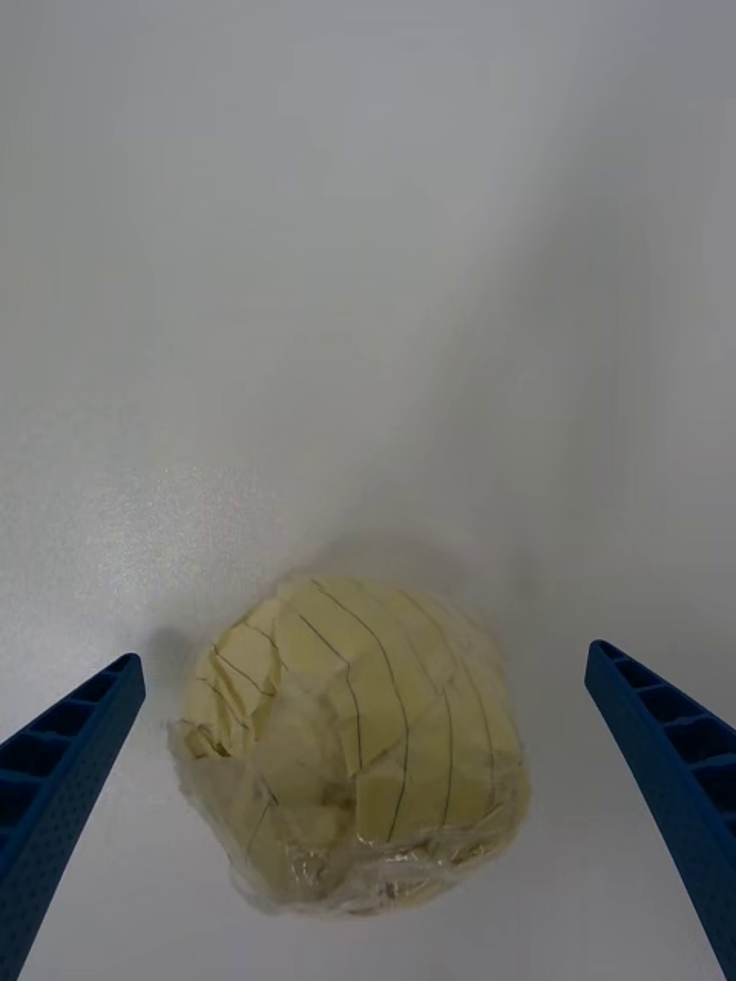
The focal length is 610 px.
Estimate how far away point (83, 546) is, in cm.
14.7
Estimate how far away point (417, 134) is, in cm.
15.0
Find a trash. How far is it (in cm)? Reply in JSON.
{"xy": [359, 734], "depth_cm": 9.6}
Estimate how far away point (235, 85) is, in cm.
14.7
